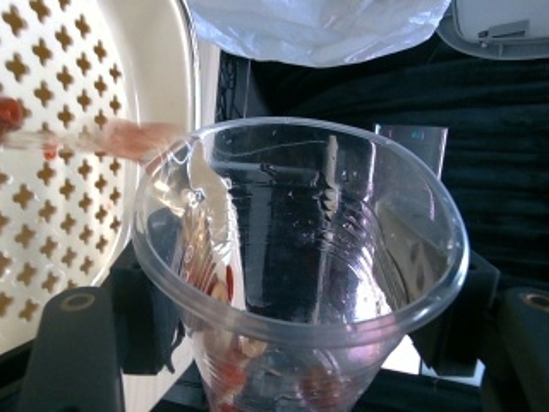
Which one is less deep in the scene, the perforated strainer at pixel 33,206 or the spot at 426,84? perforated strainer at pixel 33,206
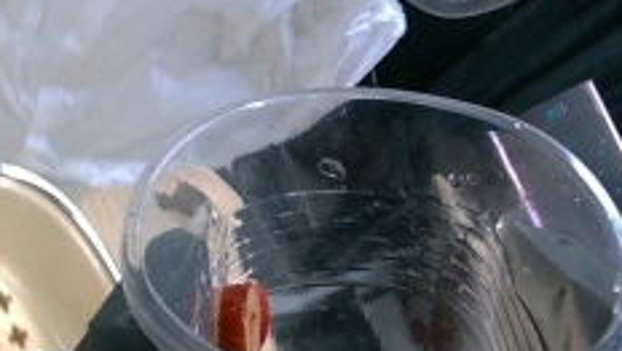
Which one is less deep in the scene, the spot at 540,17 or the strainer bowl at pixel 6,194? strainer bowl at pixel 6,194
